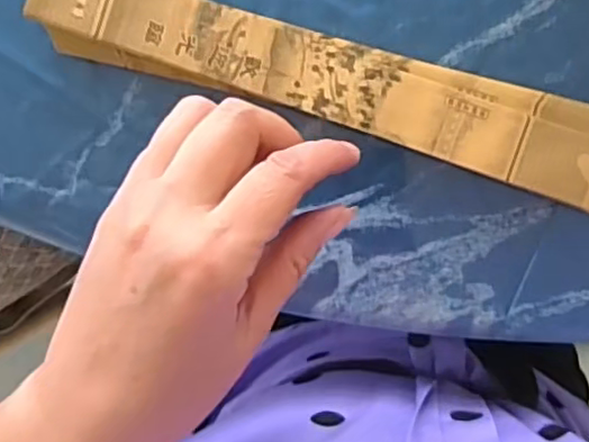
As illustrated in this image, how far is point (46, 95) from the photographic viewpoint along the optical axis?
0.324 metres

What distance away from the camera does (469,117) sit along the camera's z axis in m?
0.302

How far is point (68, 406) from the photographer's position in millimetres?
241

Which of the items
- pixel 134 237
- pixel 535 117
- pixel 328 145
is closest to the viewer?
pixel 134 237

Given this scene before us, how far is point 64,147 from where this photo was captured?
328 millimetres

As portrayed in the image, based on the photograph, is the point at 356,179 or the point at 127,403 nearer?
the point at 127,403

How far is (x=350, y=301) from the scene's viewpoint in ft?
1.081

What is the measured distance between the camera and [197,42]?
306 mm

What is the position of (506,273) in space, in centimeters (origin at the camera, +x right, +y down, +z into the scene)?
(10.3, 2.6, 32.6)

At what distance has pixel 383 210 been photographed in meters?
0.325

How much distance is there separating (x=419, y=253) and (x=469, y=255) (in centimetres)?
2.4

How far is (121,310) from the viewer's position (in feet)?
0.743

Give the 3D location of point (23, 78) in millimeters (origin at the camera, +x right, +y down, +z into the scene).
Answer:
(-122, -64, 325)

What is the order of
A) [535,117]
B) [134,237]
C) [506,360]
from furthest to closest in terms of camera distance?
1. [506,360]
2. [535,117]
3. [134,237]

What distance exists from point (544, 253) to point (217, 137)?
17.8cm

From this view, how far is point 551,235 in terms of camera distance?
0.322 meters

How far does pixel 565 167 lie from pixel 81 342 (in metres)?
0.214

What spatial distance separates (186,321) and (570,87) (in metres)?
0.212

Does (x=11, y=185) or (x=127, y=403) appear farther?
(x=11, y=185)

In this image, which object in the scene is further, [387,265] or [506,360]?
[506,360]

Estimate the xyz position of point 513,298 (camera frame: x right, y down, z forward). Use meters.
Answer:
(0.106, 0.038, 0.326)

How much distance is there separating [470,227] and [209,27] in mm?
150

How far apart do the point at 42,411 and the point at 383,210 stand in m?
0.167
